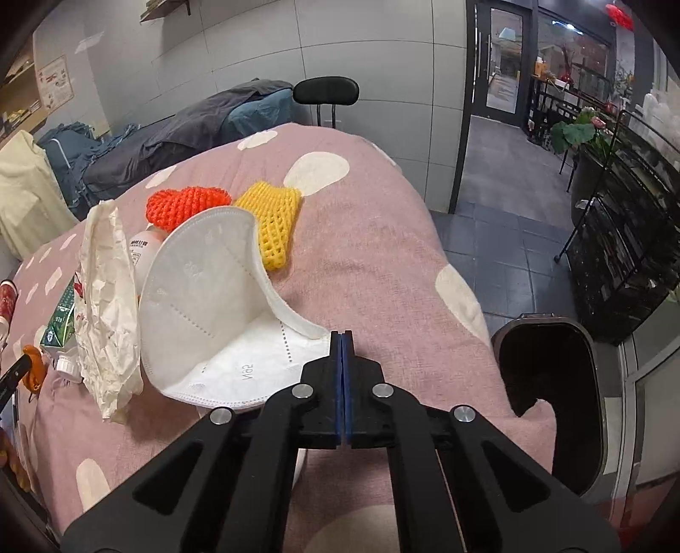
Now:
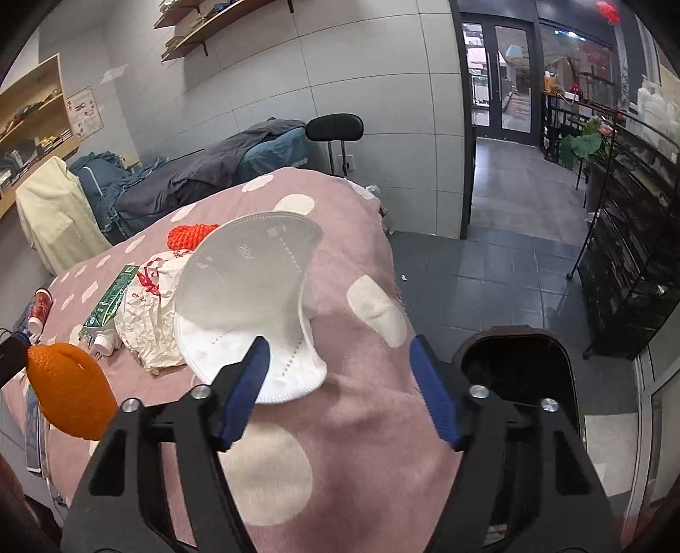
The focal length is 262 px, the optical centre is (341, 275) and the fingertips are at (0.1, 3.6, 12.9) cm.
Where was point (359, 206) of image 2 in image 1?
[398, 173]
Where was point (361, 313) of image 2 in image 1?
[461, 317]
